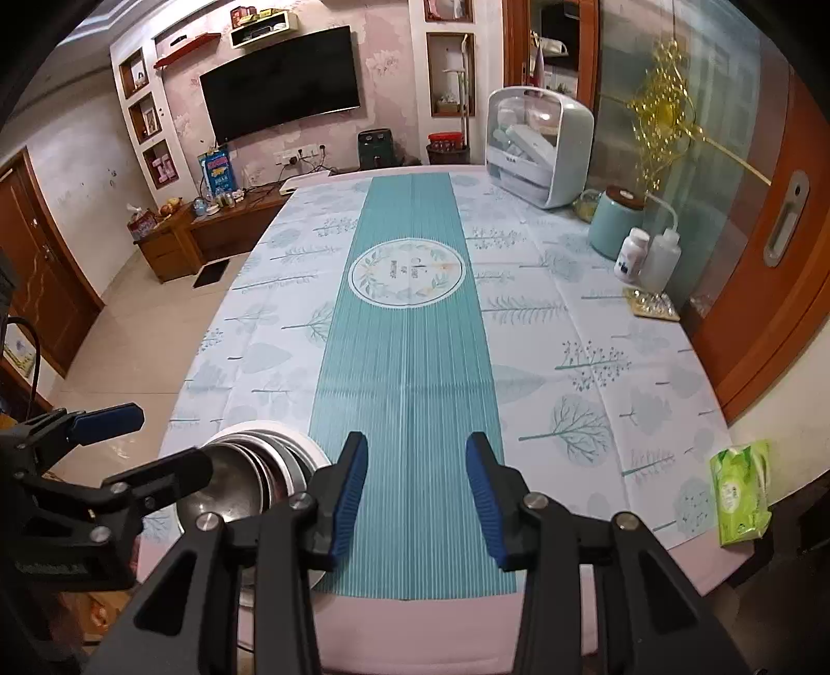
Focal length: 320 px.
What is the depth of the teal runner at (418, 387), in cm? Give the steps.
Physical size: about 23.0 cm
Opposite edges: (315, 393), (494, 383)
Size in the image = sqrt((494 - 315)^2 + (393 - 383)^2) = 179 px
Depth = focal length * physical size / size in the image = 320 * 23.0 / 179 = 41.1 cm
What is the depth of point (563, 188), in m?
0.61
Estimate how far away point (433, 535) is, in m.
0.29
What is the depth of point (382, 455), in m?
0.34
